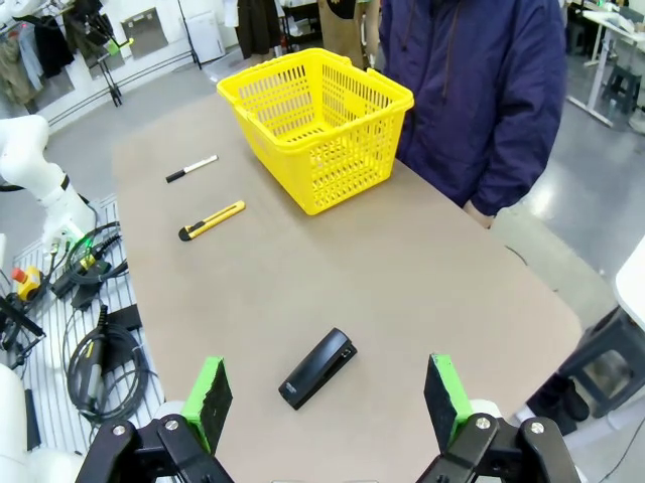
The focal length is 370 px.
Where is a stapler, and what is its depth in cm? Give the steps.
Position in the image: (317, 367)
Endpoints: (285, 399), (347, 337)
Span in pixels = √((347 − 285)² + (399 − 337)²) = 88 px
Real span ≈ 11.3 cm
Distance = focal length × real span ÷ span in pixels = 370 × 11.3 ÷ 88 = 47.5 cm
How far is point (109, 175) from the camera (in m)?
2.448
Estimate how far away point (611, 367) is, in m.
1.124
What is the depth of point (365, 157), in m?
0.618
